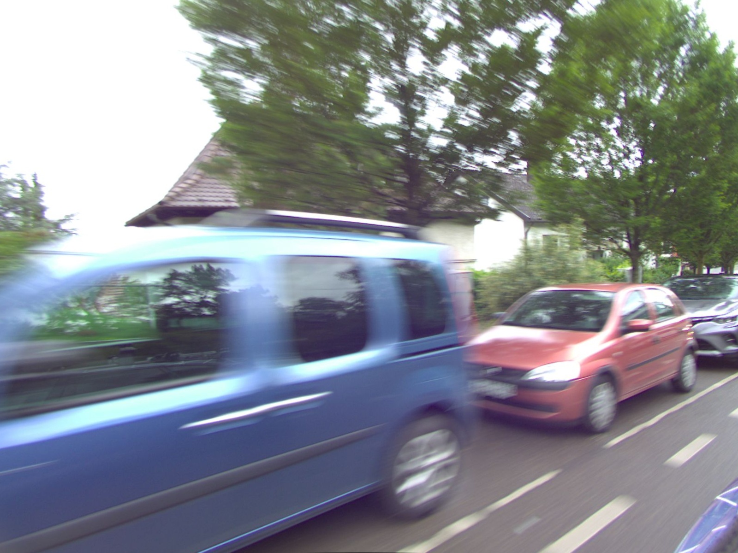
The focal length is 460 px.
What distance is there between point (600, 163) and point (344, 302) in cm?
1082

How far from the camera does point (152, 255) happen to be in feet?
6.62

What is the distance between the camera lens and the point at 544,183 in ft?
41.9

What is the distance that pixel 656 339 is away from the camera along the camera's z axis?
5.21 m

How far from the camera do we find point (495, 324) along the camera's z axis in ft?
18.5

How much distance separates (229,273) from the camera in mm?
2222

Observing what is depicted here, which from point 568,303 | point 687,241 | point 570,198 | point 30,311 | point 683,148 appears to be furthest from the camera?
point 687,241

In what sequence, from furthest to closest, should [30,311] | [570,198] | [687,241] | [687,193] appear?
[687,241] > [687,193] > [570,198] > [30,311]

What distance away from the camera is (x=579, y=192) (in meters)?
13.3

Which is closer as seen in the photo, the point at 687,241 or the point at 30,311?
the point at 30,311

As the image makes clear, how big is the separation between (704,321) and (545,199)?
17.7 feet

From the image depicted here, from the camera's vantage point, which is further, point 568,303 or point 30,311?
point 568,303

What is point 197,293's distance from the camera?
2.04m

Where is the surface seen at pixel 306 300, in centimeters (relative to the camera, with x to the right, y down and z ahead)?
(-33, 12, 241)

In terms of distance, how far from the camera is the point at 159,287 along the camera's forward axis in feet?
6.44

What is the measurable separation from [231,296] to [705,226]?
1969 cm

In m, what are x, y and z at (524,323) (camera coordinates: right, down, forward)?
(1.83, 0.53, 5.44)

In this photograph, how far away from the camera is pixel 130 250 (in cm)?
194

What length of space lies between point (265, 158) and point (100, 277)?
362cm

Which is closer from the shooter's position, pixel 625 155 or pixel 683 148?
pixel 683 148

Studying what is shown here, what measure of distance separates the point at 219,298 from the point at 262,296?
8.1 inches

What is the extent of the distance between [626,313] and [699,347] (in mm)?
1492

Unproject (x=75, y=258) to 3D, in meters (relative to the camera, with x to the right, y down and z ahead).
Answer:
(-1.17, -0.07, 1.81)
